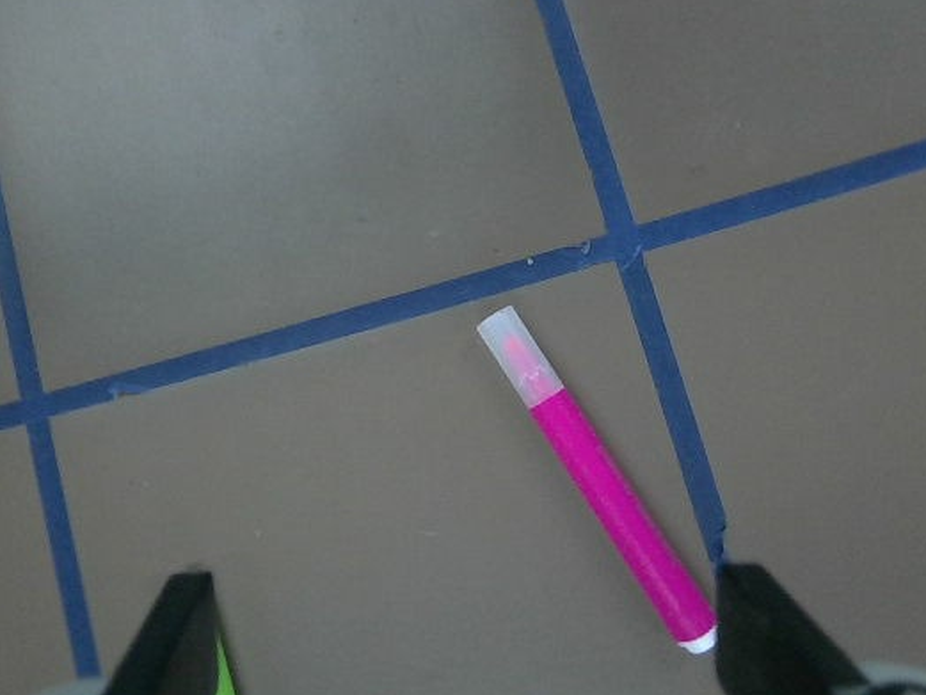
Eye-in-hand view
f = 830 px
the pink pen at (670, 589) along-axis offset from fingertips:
11 centimeters
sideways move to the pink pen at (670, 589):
right: 8 centimeters
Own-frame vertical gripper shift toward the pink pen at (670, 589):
down
